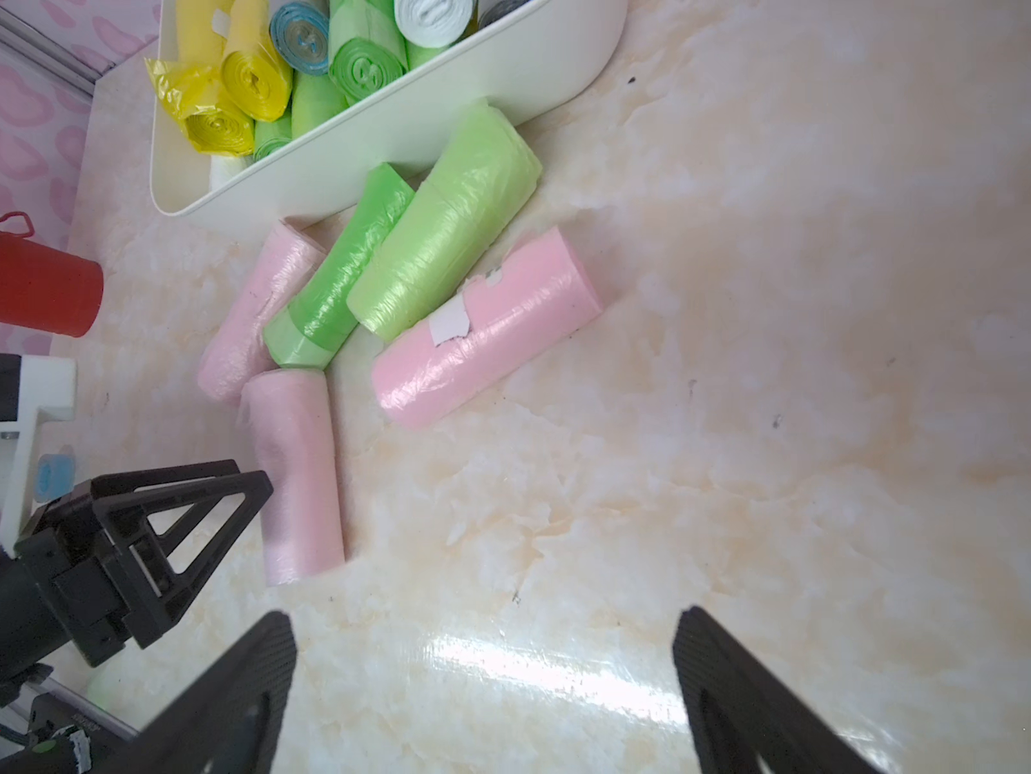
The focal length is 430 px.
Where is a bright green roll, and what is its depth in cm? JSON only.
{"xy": [367, 46], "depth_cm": 24.6}
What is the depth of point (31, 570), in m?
0.194
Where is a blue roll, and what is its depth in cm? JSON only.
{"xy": [303, 57], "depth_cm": 29.8}
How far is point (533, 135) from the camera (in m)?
0.281
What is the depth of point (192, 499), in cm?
23.7
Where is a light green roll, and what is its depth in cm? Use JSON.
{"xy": [272, 133], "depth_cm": 33.2}
